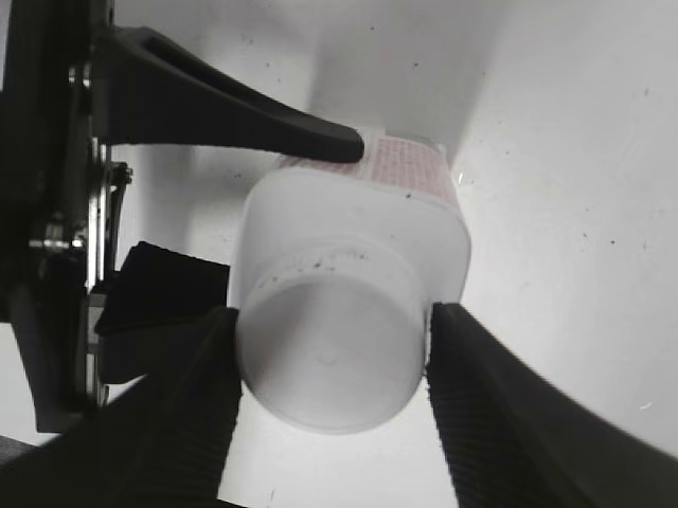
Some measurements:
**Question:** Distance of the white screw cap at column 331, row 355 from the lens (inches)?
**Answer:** 4.0 in

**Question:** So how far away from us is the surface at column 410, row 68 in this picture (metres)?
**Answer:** 0.188 m

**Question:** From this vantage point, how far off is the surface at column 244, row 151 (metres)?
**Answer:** 0.207 m

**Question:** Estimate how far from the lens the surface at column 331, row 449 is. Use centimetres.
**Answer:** 29.0 cm

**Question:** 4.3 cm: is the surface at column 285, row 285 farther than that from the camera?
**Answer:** yes

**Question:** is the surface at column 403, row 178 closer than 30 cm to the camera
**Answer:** yes

